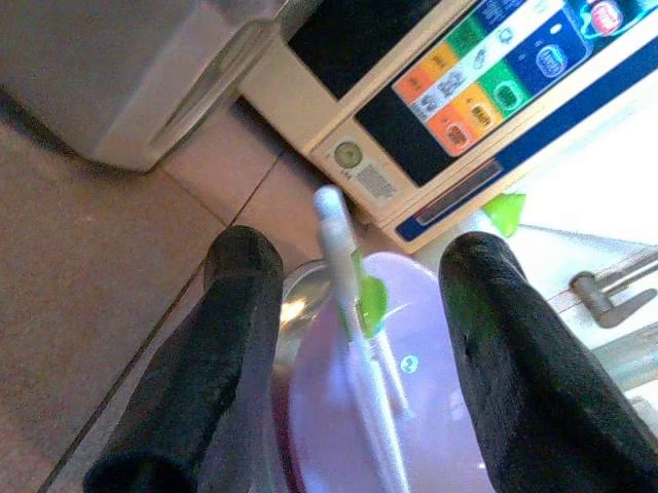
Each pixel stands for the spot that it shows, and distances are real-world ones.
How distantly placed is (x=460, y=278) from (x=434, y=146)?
215 millimetres

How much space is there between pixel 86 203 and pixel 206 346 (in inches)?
5.22

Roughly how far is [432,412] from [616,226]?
419mm

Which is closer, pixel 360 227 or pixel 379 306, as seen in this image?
pixel 379 306

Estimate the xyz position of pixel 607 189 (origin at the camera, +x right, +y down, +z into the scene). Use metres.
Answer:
(0.313, -0.067, 0.466)

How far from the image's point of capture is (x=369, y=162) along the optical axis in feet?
0.97

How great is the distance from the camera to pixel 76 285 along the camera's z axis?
5.61 inches

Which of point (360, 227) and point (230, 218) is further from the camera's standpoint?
point (360, 227)

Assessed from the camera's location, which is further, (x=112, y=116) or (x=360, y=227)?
(x=360, y=227)

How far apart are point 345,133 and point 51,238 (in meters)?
0.19

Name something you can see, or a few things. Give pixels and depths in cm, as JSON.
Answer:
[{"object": "chopsticks", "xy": [356, 339], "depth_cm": 12.7}]

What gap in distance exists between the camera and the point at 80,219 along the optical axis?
0.16 meters

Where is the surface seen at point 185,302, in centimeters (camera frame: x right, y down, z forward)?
(-6.1, 2.3, 17.4)

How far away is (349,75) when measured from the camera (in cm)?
26.3

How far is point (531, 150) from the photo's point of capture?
0.930 ft

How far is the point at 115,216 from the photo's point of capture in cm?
17.1

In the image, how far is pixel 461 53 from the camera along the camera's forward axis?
25.1 centimetres

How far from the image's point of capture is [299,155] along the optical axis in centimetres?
33.4
